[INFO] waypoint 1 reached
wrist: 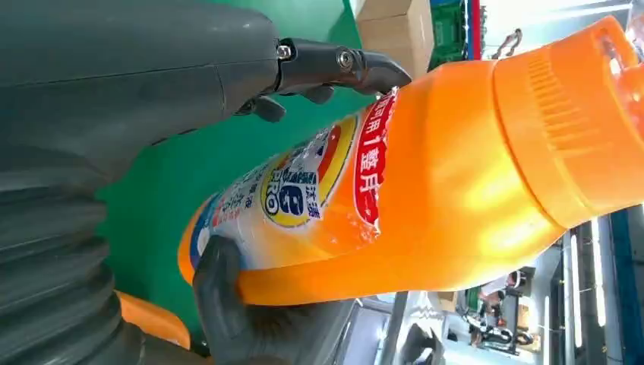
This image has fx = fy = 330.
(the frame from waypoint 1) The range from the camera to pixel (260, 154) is 468mm.
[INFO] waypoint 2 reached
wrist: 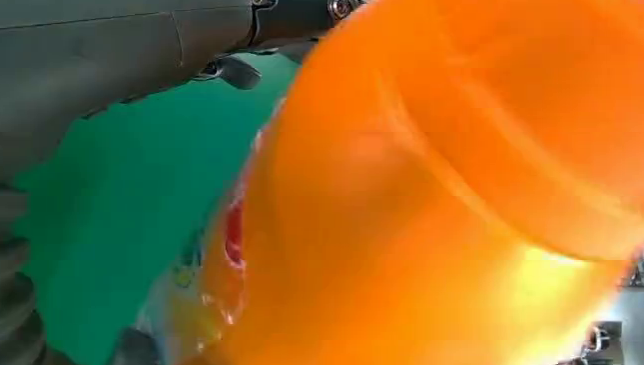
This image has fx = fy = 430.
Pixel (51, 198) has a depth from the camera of 338mm.
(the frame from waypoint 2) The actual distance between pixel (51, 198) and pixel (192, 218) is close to 153mm.
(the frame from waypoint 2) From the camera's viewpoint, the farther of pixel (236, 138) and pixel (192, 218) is pixel (236, 138).
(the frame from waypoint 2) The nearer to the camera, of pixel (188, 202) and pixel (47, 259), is pixel (47, 259).
